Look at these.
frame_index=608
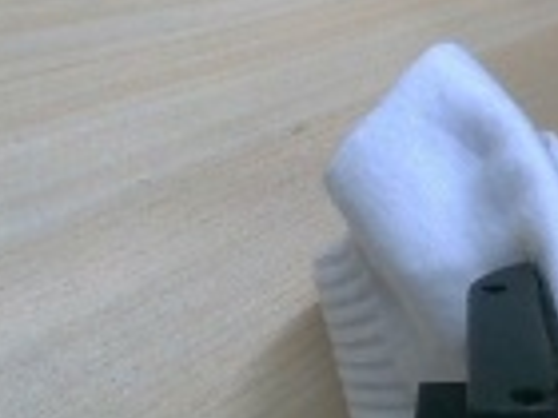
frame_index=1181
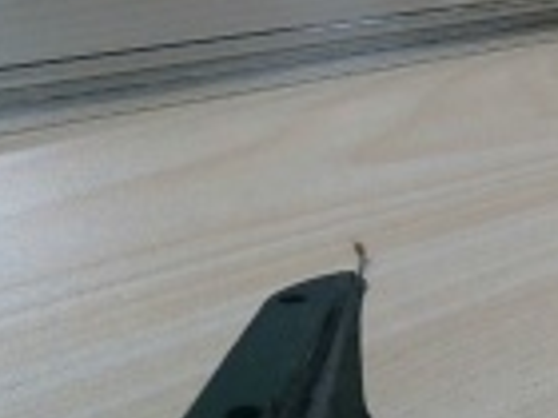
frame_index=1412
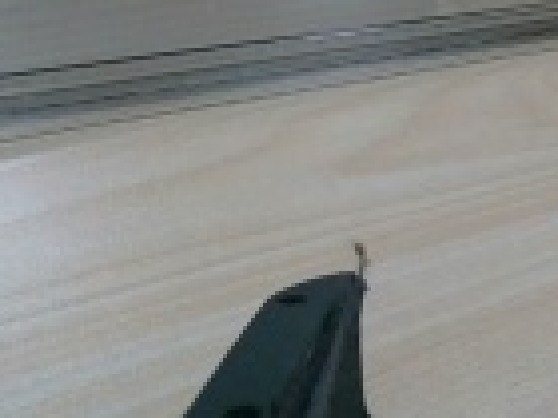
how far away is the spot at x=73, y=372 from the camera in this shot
15.8 cm
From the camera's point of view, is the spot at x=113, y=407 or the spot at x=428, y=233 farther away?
the spot at x=428, y=233
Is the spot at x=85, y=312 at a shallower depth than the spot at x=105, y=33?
yes
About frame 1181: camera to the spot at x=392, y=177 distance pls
20.2 cm
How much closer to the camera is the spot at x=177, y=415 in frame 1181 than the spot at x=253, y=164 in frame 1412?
5.7 cm
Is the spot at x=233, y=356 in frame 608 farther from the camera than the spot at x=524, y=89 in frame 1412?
no
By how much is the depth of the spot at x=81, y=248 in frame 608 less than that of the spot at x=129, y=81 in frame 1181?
5.6 cm
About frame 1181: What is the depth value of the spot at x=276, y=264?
17.8 cm
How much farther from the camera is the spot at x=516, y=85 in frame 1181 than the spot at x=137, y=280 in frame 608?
6.7 cm
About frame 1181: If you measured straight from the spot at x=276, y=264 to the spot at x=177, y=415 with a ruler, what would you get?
4.1 cm
